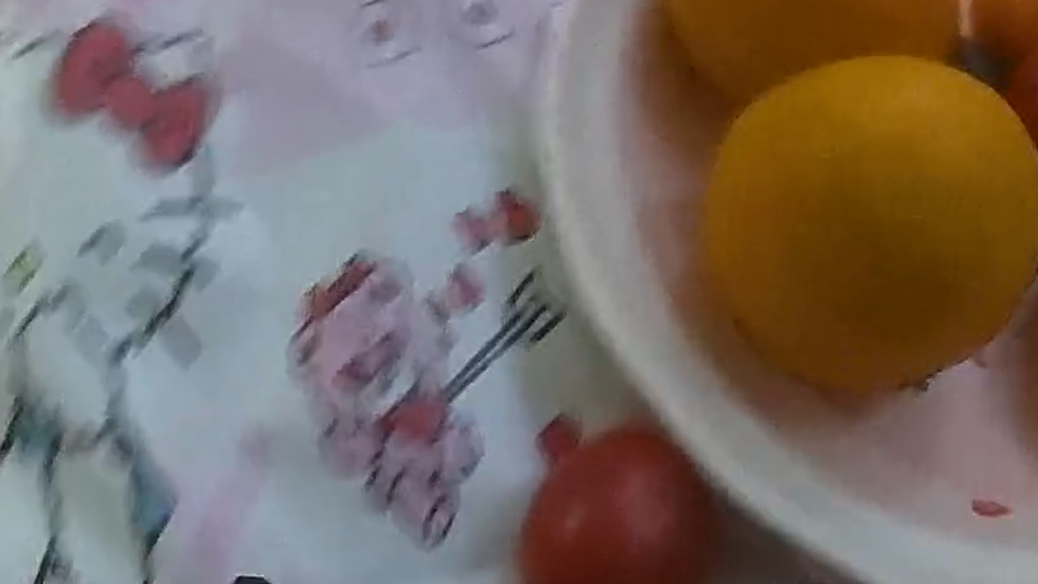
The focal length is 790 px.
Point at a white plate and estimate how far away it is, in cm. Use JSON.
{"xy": [908, 578], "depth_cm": 11.1}
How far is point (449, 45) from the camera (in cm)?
15.8
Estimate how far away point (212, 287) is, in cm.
14.3
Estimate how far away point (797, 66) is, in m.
0.134
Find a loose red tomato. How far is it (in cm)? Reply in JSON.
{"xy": [615, 533], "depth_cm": 12.1}
